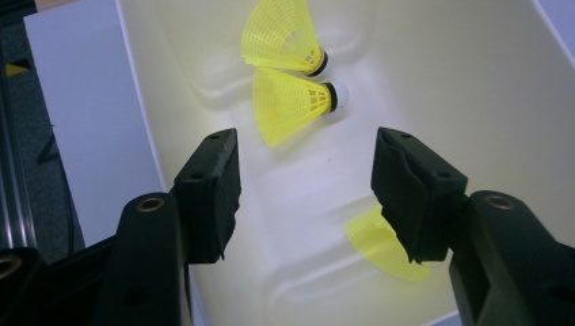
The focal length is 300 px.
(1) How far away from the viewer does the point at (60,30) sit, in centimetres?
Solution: Estimated at 29.4 centimetres.
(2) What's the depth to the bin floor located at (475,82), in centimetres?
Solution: Somewhere near 18.1 centimetres.
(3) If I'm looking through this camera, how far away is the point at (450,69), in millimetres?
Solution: The camera is 197 millimetres from the point at (450,69).
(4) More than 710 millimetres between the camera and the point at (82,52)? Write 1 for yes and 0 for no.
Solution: 0
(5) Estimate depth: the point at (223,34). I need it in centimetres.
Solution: 24.7 centimetres, roughly.
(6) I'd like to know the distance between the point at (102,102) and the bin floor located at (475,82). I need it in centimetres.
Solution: approx 31.0 centimetres
